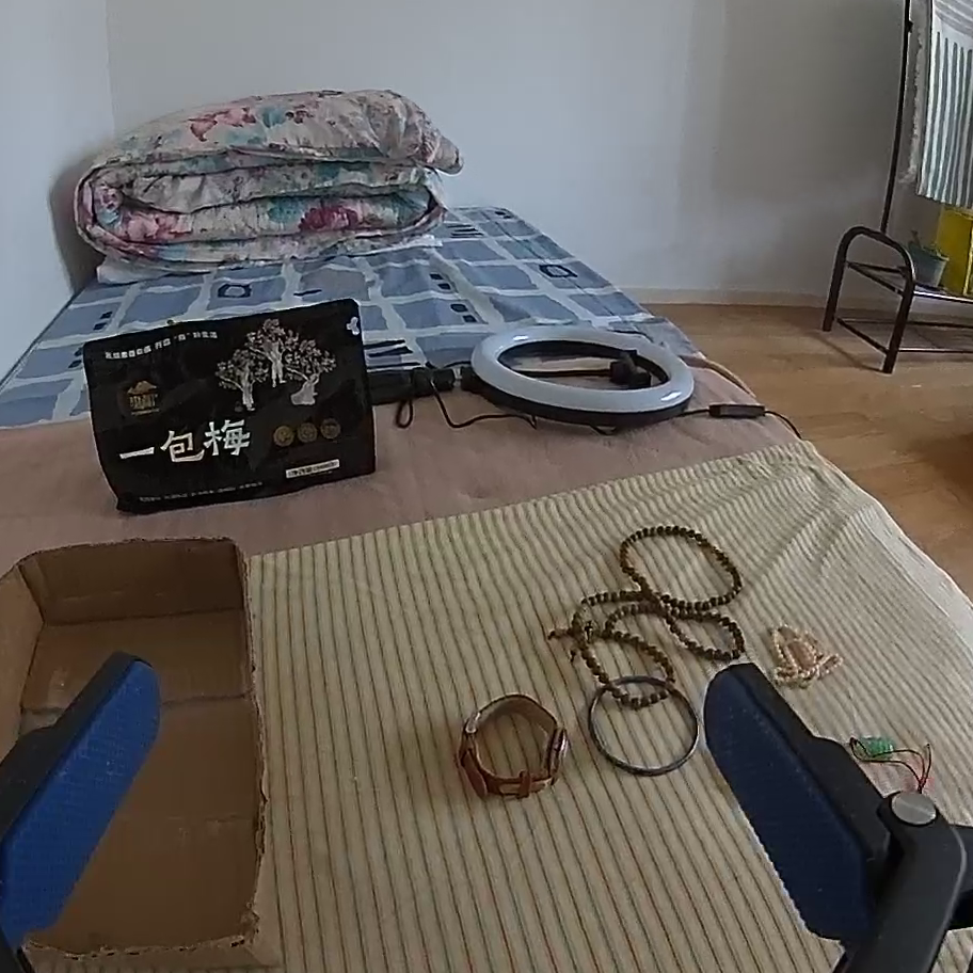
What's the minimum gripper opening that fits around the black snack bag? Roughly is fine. ~15 cm.
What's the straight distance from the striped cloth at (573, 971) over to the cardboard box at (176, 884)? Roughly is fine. ~20 cm.
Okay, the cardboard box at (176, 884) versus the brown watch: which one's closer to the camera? The cardboard box.
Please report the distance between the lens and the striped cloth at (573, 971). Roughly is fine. ~23 cm.
